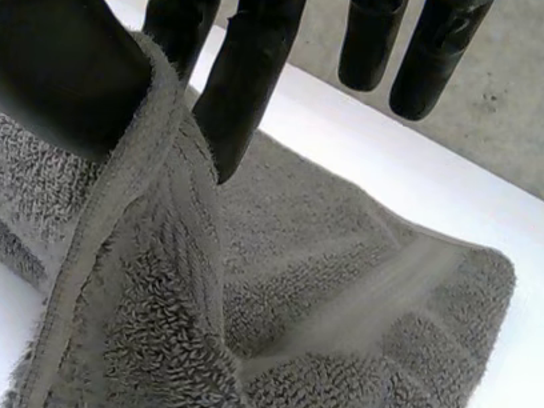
* **excess range of pixel column 343, row 151 relative to pixel column 542, row 384:** 20.4cm
* **closer to camera (pixel column 494, row 155 vs pixel column 516, row 358):** Pixel column 516, row 358
* **real distance pixel column 343, row 151 to pixel column 516, row 358:** 27.6cm
